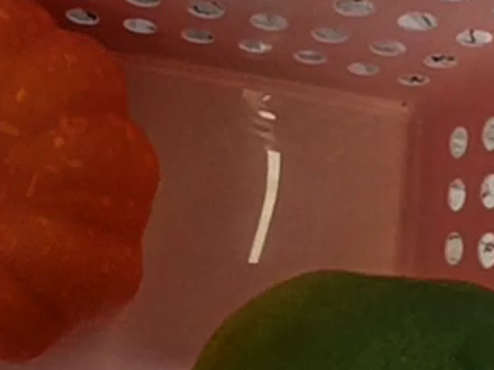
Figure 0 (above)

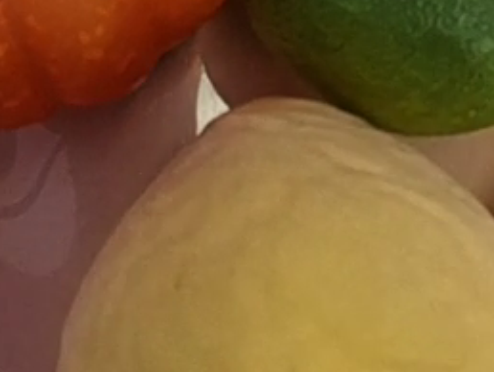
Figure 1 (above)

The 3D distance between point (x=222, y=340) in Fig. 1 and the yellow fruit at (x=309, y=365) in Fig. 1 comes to 0.010 meters.
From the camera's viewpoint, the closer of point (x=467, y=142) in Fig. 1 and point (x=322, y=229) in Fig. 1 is point (x=322, y=229) in Fig. 1.
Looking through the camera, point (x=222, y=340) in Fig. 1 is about 0.071 meters away.
